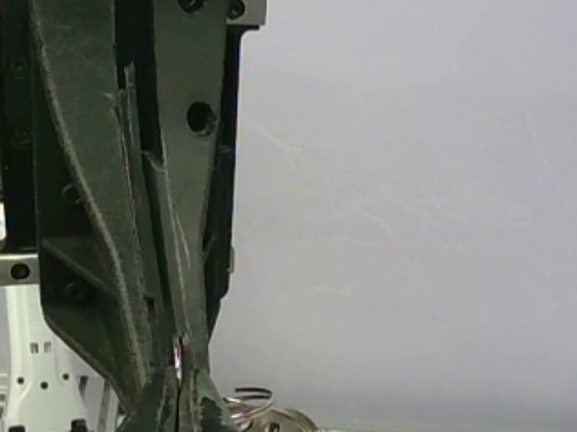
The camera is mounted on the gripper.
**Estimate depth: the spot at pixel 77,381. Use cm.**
51.5cm.

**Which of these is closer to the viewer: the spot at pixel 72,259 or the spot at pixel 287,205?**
The spot at pixel 72,259.

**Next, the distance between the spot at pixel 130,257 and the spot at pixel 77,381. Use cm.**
38.9cm.

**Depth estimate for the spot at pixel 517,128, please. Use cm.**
81.3cm.

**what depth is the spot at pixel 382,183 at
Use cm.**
81.2cm.

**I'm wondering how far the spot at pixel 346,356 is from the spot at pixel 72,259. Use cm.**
72.2cm.

